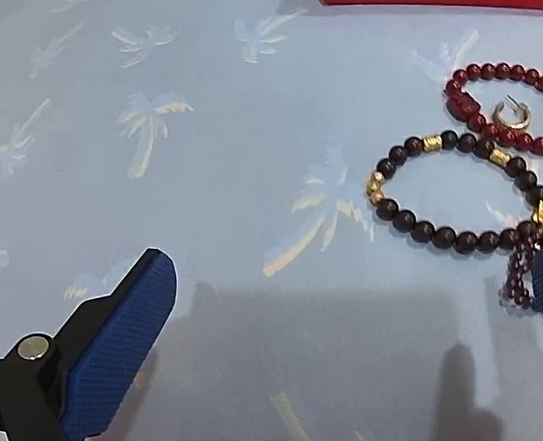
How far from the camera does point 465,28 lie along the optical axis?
0.703 ft

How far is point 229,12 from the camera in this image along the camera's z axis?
10.20 inches

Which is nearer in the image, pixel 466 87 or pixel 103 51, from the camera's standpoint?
pixel 466 87

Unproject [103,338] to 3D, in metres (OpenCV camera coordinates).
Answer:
(-0.034, 0.025, 0.087)

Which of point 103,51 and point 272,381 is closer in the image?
point 272,381

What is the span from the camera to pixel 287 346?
0.496ft

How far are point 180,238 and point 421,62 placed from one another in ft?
0.466

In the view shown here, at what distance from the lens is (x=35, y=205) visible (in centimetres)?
20.4

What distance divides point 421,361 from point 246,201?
0.299 feet

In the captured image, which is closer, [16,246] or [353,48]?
[16,246]

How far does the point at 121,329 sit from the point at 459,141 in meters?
0.148

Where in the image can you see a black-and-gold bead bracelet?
(458, 188)

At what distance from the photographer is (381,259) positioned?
16.1 centimetres

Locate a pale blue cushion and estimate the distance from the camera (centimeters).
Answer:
[89,155], 21.5 centimeters

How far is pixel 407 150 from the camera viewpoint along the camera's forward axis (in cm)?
17.9

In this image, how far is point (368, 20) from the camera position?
23.3 cm

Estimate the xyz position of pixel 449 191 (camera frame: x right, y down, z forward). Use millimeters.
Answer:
(69, -10, 170)

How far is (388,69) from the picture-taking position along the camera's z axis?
0.210 meters

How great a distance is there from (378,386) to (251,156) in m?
0.109
